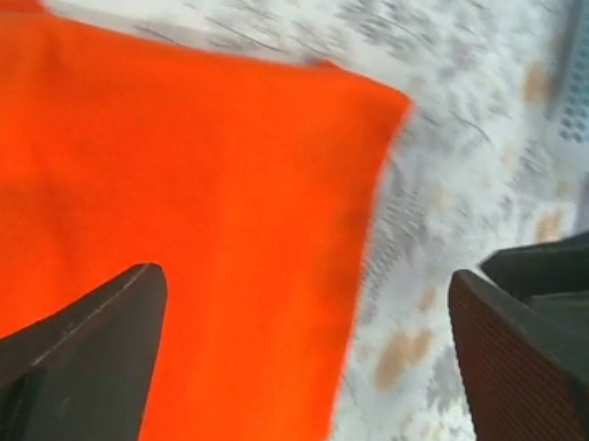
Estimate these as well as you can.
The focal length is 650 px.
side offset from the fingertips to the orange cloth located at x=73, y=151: left by 2.9 in
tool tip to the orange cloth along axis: 2.4 in
